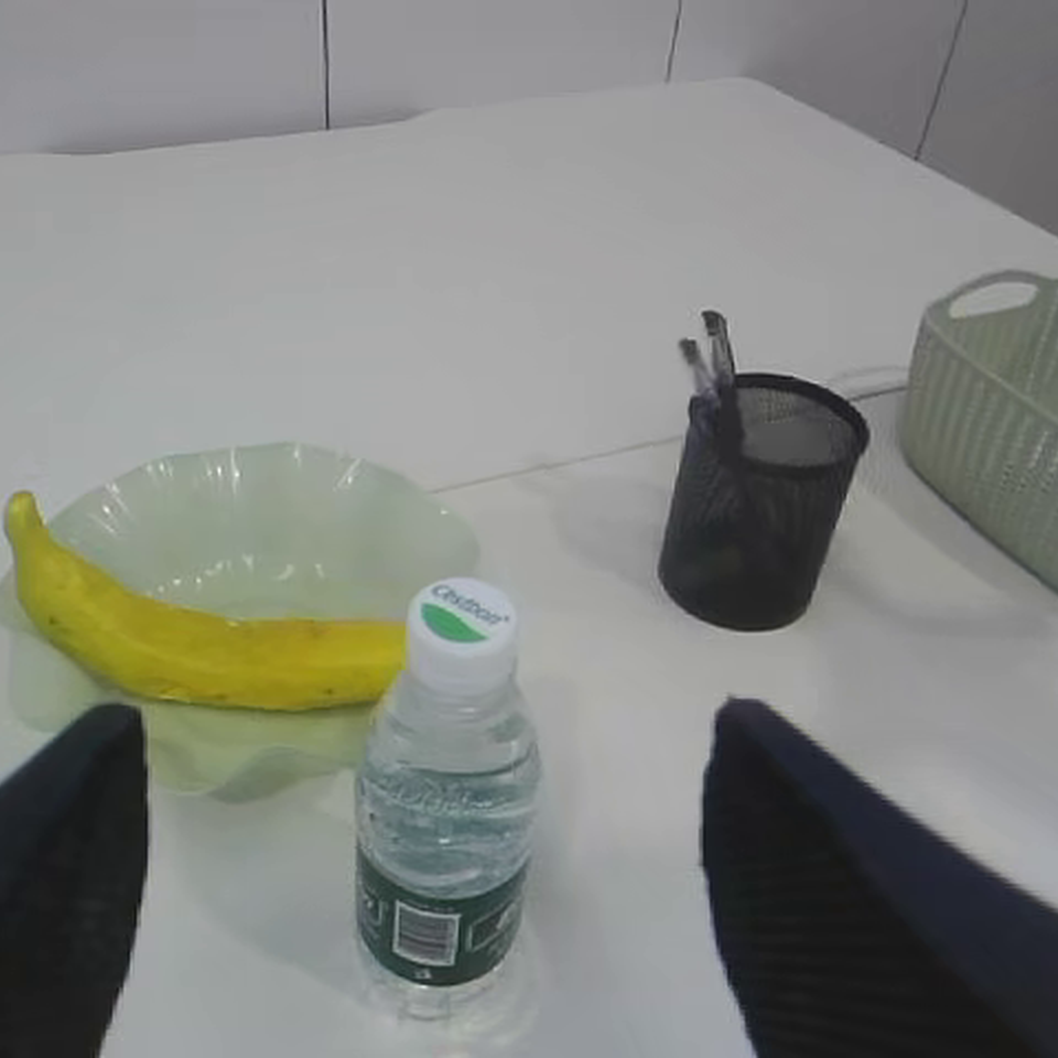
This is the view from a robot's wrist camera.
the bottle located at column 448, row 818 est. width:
56 millimetres
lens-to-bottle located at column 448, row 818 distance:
328 millimetres
